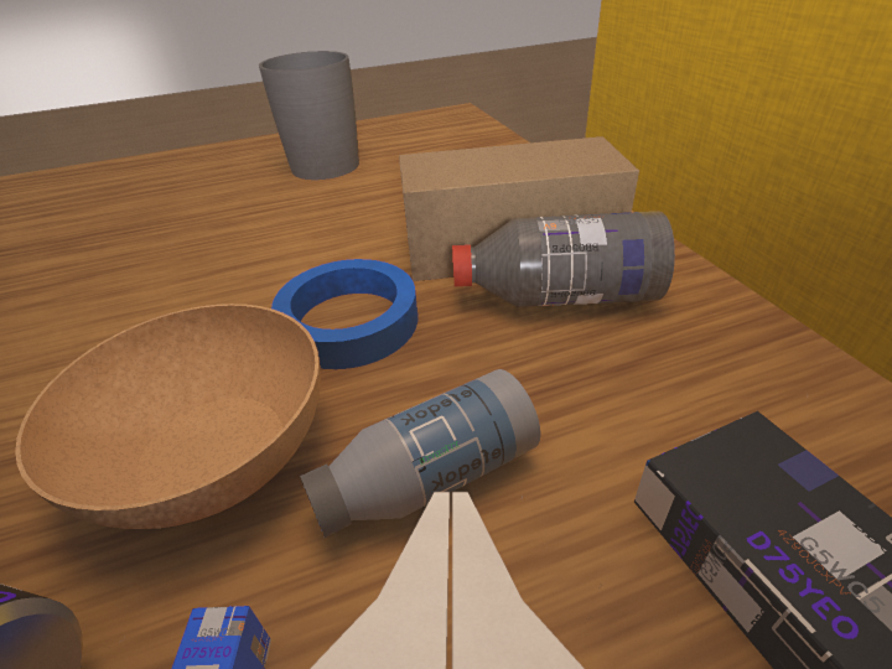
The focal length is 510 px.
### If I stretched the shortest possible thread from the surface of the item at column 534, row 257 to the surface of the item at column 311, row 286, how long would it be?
1 inch

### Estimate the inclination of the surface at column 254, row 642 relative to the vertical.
0°

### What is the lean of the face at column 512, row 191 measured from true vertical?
0°

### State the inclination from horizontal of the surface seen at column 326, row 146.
86°

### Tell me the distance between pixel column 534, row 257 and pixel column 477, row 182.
3 inches

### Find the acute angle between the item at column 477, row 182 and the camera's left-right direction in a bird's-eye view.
6°

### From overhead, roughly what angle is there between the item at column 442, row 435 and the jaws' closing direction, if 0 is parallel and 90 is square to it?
31°

